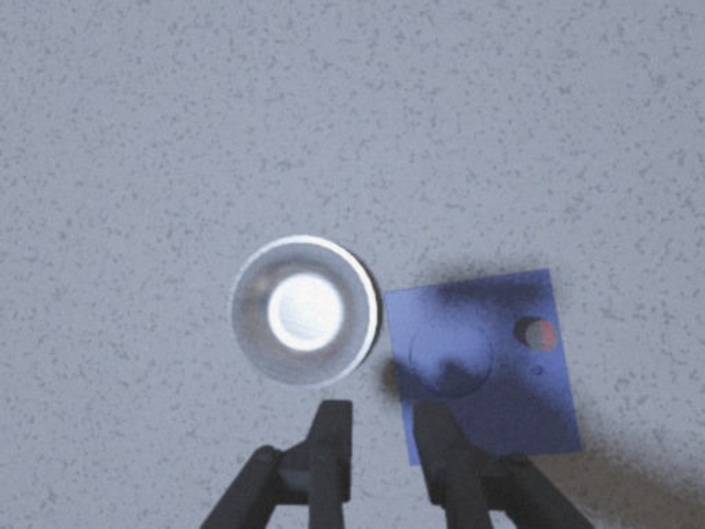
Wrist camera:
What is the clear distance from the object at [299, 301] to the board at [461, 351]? About 1 cm
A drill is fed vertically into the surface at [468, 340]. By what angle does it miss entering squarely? About 0 deg
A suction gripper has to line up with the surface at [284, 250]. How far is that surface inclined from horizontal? About 53 deg
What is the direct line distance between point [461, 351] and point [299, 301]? About 10 cm
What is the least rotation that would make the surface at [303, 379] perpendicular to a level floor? About 36 deg
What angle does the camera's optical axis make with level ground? About 82 deg
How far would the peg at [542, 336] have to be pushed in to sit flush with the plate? About 2 cm
